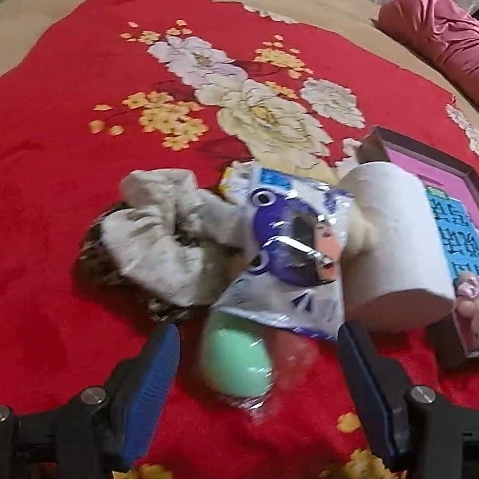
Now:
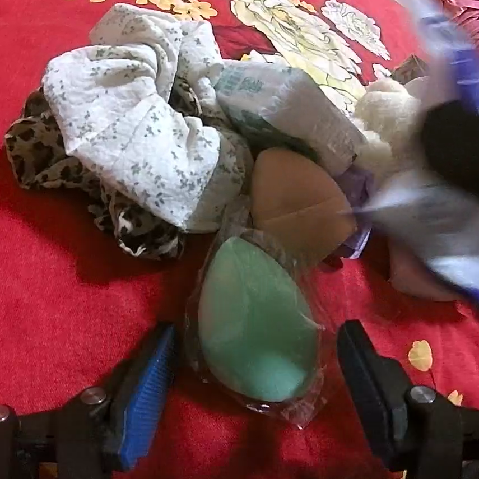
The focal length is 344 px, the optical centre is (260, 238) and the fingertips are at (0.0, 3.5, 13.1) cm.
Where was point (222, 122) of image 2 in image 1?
[204, 239]
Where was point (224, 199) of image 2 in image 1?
[212, 286]
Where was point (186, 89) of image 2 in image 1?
[181, 224]
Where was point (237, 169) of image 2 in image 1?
[214, 269]
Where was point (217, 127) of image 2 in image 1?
[201, 244]
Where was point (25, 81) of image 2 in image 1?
[81, 213]
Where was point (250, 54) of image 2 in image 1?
[232, 165]
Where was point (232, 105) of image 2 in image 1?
[210, 228]
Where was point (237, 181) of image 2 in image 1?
[216, 276]
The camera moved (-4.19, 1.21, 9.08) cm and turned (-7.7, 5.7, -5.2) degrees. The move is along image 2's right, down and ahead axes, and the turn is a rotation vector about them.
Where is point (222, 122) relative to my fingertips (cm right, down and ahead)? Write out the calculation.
Match in image 1: (204, 239)
Lens distortion: too large to triangulate
Depth by eye ≈ 12.0 cm
Right of the camera ≈ -1.4 cm
Down from the camera ≈ -4.2 cm
Offset = (right, down, depth) - fingertips = (-1.4, -4.2, 12.0) - (0.0, 3.5, 13.1) = (-1.4, -7.7, -1.1) cm
Between the fingers? no
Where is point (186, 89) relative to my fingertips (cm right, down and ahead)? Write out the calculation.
Match in image 1: (181, 224)
Lens distortion: too large to triangulate
Depth by eye ≈ 11.8 cm
Right of the camera ≈ -2.8 cm
Down from the camera ≈ -5.5 cm
Offset = (right, down, depth) - fingertips = (-2.8, -5.5, 11.8) - (0.0, 3.5, 13.1) = (-2.8, -9.0, -1.3) cm
Between the fingers? no
